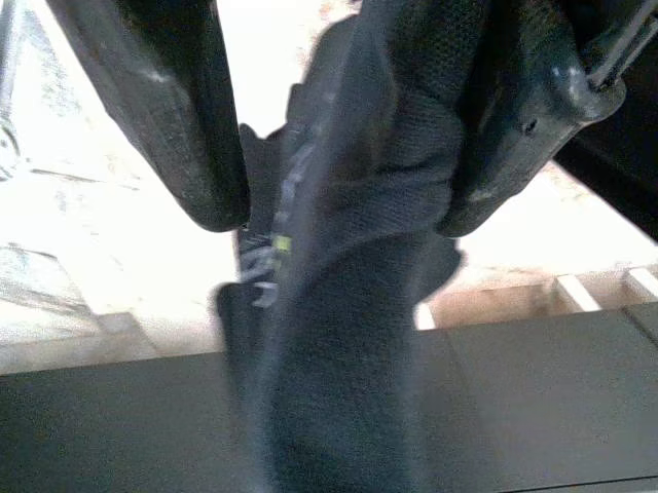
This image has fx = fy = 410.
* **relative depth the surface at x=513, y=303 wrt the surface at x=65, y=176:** 11.3 inches
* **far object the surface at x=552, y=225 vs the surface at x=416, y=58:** the surface at x=552, y=225
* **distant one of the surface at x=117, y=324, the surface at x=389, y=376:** the surface at x=117, y=324
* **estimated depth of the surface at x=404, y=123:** 2.7 inches
